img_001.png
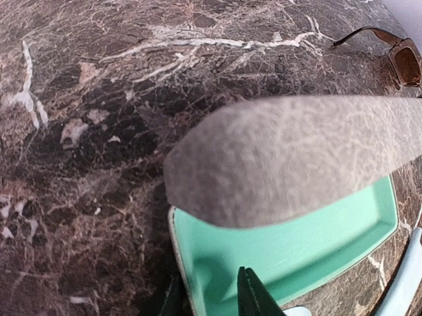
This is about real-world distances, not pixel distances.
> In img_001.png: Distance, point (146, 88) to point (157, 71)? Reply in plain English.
Around 1.3 cm.
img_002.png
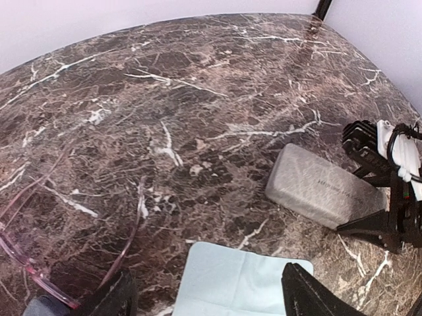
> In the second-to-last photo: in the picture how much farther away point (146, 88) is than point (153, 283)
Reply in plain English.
The gap is 2.2 cm.
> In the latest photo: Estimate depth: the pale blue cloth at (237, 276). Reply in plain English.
Its depth is about 20.4 cm.
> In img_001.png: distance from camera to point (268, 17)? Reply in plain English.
Around 15.7 cm.
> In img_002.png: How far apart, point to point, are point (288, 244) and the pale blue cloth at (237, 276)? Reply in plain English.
My estimate is 6.6 cm.
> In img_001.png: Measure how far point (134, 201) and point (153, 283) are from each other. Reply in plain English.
I get 4.0 cm.
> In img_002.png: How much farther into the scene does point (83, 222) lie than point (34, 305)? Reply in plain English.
My estimate is 8.0 cm.
